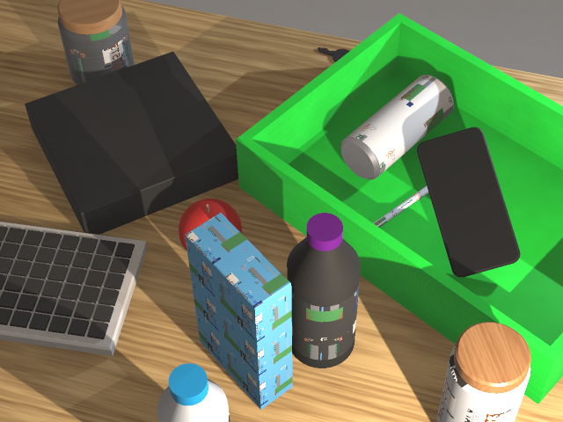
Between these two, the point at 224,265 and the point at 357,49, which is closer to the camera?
the point at 224,265

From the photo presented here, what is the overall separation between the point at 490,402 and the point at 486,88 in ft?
1.35

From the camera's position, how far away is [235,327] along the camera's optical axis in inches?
34.65

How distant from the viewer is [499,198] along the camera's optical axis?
1027 millimetres

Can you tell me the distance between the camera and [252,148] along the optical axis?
1.04 m

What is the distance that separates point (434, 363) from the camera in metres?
0.97

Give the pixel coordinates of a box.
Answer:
[242, 309]

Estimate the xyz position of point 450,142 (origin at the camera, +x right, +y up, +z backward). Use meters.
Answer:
(0.169, 0.068, -1.041)

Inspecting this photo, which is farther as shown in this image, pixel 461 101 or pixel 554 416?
pixel 461 101

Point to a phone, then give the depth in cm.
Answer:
(468,202), 103.1 cm

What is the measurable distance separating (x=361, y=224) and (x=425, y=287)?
0.276 feet

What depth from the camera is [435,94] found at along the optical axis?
1.12 metres

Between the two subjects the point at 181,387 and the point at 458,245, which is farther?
the point at 458,245

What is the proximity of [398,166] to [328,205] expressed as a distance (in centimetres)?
15.3

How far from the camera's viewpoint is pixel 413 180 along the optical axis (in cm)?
110.9

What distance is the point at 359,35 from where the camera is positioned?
2.52 meters

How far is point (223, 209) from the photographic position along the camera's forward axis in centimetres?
102.0

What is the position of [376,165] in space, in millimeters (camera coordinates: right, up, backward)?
(97, 47, -1076)

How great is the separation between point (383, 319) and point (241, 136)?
232 millimetres
